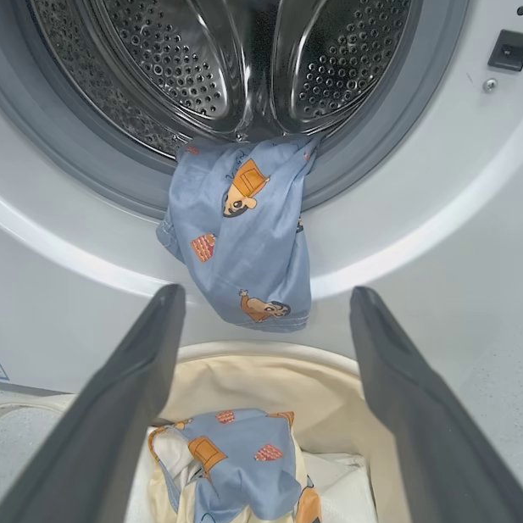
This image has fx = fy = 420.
Operator: How wide is the light blue garment at (228, 230), so I know how far to open the claw? Tell me briefly.
Robot: Around 119 millimeters, I'd say.
Operator: how far away is the light blue garment at (228, 230) from the camera in this shot
Tell me briefly.
Robot: 321 millimeters or so.
